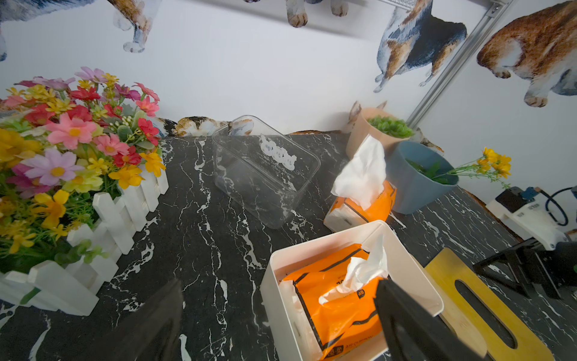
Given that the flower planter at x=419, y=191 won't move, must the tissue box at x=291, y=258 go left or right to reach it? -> right
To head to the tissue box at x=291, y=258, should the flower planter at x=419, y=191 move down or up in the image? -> down
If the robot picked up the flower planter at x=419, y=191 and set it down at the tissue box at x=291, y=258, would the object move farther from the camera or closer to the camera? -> closer
